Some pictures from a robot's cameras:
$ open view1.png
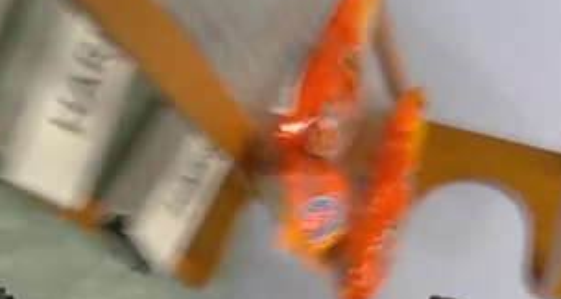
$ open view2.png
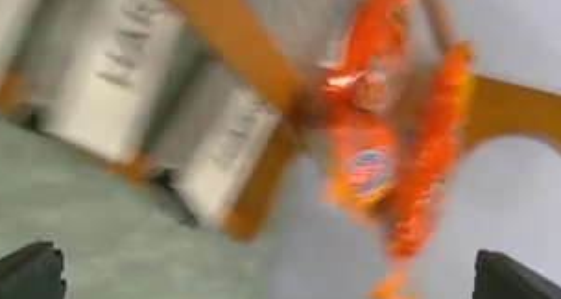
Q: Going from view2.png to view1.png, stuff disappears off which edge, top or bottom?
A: Bottom.
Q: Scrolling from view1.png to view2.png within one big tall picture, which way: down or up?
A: Down.
